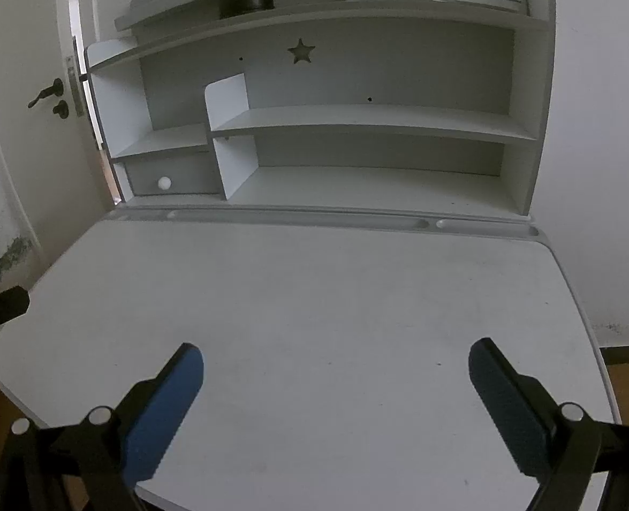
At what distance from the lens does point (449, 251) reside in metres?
0.378

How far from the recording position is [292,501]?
17.9 centimetres

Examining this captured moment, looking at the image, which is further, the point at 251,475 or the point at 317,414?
the point at 317,414

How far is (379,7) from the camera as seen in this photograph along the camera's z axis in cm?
32.3

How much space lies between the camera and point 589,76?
36.6 centimetres

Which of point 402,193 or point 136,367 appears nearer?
point 136,367

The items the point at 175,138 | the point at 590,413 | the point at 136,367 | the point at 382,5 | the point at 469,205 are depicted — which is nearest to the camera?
the point at 590,413

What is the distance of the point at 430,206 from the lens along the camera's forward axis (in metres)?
0.464

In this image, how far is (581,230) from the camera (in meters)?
0.556

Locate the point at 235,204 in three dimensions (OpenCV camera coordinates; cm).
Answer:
(-12.9, -8.3, 52.3)

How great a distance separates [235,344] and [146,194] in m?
0.451

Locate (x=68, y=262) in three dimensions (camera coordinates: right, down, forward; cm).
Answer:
(-42.6, 1.3, 45.1)

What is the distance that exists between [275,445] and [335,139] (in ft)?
1.670

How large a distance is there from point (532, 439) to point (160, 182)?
0.621 m

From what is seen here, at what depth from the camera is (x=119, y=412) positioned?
6.8 cm

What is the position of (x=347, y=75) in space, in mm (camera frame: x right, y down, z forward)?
(51, -307, 499)

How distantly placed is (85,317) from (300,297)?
28.3 centimetres

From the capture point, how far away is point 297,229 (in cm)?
45.0

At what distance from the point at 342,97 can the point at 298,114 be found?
95mm

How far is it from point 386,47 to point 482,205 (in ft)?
0.995

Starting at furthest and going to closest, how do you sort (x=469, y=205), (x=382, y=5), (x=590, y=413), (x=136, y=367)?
(x=469, y=205)
(x=382, y=5)
(x=136, y=367)
(x=590, y=413)

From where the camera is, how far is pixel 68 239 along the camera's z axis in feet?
3.127

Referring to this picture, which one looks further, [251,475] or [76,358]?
[76,358]
